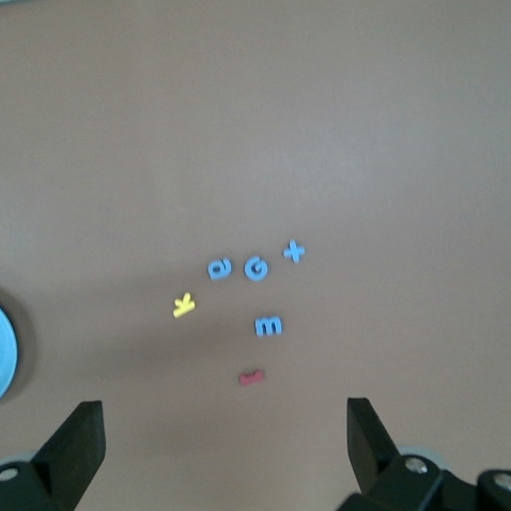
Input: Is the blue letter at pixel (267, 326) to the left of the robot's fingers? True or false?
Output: False
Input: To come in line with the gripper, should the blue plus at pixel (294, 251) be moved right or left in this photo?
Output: left
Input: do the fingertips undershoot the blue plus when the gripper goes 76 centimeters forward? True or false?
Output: False
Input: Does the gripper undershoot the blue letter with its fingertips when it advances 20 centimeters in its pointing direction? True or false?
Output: True
